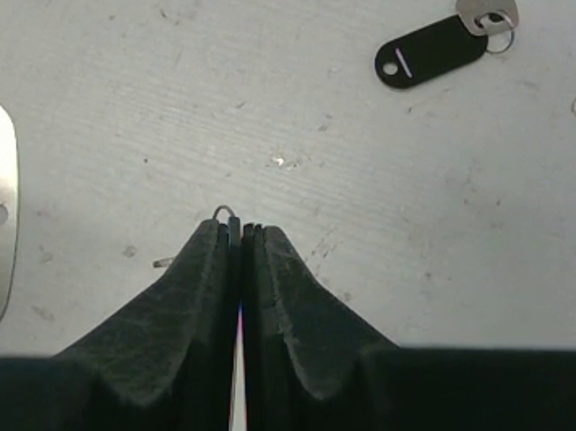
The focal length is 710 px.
pixel (x=497, y=106) depth value:
11.4 inches
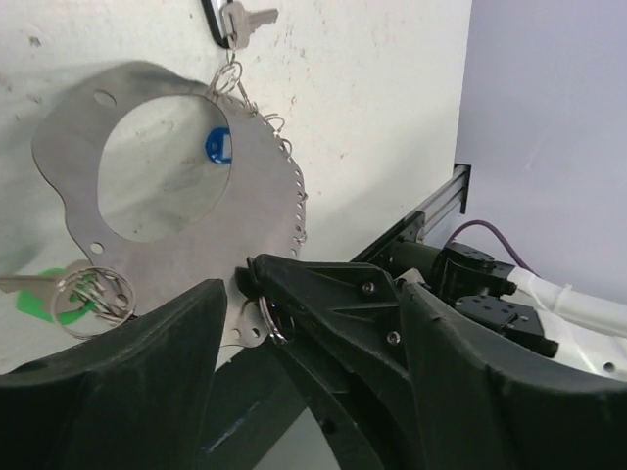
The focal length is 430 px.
pixel (x=201, y=358) depth value:
5.0 inches
